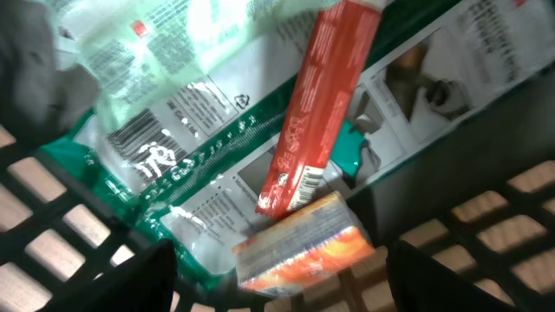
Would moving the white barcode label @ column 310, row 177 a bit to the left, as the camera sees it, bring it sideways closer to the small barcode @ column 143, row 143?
yes
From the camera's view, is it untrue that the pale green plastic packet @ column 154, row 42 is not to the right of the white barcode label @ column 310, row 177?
no
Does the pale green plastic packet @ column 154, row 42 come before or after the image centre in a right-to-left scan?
after
